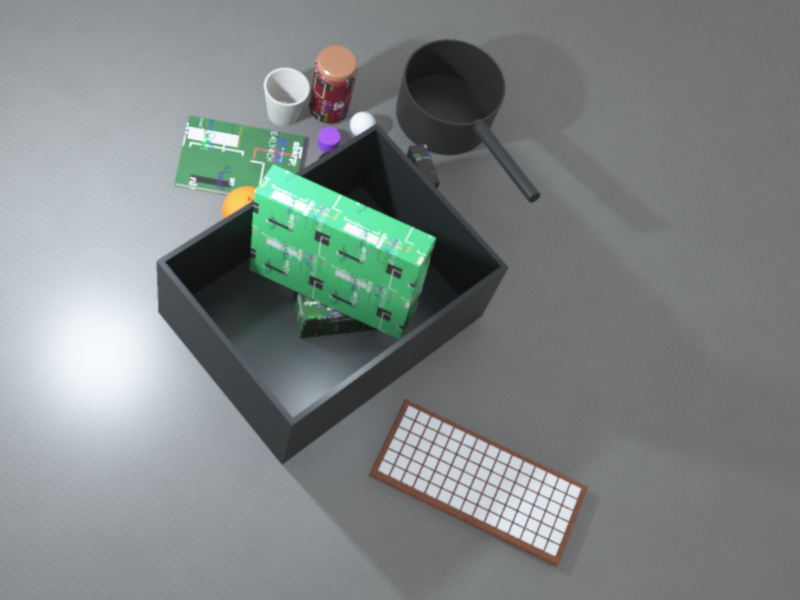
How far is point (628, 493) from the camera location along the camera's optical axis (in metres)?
1.779

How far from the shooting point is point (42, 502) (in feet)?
5.344

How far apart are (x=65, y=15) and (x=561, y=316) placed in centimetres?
96.2

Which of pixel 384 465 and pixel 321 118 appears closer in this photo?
pixel 384 465

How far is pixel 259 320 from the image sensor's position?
1.797m

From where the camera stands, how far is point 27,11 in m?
1.970

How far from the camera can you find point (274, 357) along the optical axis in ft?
5.823

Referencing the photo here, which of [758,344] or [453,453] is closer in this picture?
[453,453]

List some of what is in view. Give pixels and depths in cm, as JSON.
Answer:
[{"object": "keyboard", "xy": [479, 482], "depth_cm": 172.9}, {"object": "ball", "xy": [361, 122], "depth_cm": 193.7}]

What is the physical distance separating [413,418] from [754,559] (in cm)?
55.1

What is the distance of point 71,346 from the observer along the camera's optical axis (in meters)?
1.732

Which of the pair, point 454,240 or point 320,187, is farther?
point 454,240

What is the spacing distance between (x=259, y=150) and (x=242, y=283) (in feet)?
0.777

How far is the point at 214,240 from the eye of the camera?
1.689 meters

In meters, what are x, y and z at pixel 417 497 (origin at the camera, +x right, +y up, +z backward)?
(0.025, -0.285, -1.710)

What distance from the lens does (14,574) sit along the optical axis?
158.2cm

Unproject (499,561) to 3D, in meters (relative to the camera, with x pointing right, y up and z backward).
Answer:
(0.143, -0.375, -1.701)

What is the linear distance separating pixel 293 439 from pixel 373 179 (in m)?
0.470
